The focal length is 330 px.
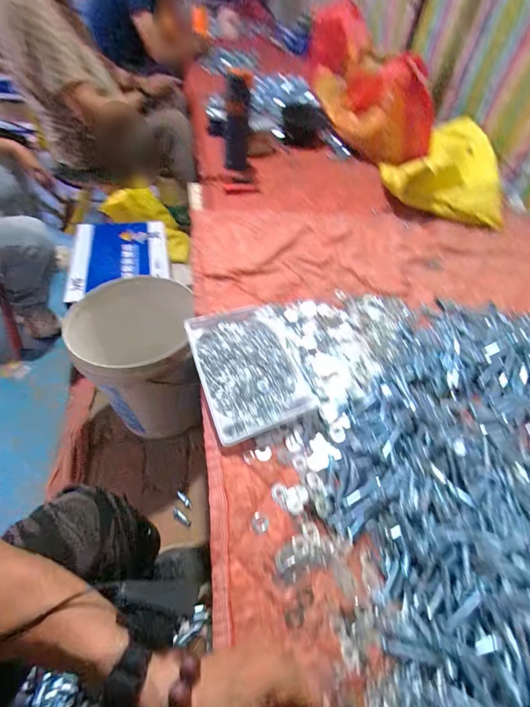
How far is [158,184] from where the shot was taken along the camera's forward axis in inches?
48.48

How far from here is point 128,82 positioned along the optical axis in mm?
964

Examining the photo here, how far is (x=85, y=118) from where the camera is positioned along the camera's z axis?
89.5 cm

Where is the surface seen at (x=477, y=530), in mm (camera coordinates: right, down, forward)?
(250, 209, 384)

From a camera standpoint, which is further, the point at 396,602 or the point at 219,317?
the point at 219,317

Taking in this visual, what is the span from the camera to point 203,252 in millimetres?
712

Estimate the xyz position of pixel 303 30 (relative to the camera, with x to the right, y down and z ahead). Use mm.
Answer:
(114, -967, 977)

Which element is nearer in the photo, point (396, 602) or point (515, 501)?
point (396, 602)

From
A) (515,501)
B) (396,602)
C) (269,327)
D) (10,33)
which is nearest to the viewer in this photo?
(396,602)

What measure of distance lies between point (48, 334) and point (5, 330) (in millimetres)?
140

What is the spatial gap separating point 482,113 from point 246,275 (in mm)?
958

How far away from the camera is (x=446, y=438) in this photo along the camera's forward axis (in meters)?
0.459

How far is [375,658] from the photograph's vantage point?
1.128 ft

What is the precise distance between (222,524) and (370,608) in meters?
0.192

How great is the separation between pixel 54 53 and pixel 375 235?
0.782 m

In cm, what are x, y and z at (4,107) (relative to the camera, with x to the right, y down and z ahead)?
(-81.5, -77.2, 102.3)

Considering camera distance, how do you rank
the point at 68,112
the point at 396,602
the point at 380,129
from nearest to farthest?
the point at 396,602
the point at 68,112
the point at 380,129

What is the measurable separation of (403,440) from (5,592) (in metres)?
0.446

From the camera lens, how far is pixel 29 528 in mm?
350

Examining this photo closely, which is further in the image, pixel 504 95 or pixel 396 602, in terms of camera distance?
pixel 504 95

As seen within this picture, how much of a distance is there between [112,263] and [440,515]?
3.368ft

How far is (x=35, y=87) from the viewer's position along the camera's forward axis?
842 millimetres

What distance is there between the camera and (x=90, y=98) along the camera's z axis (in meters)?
0.817
